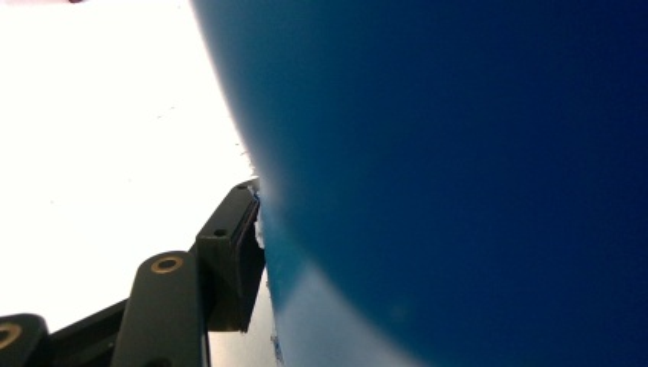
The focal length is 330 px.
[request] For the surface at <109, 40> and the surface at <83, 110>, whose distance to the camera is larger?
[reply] the surface at <109, 40>
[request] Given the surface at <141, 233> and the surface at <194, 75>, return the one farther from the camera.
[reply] the surface at <194, 75>
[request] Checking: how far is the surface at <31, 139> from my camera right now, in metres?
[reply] about 0.200m
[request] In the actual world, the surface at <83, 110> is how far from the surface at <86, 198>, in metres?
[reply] about 0.075m
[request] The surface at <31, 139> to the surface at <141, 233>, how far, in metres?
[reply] about 0.104m
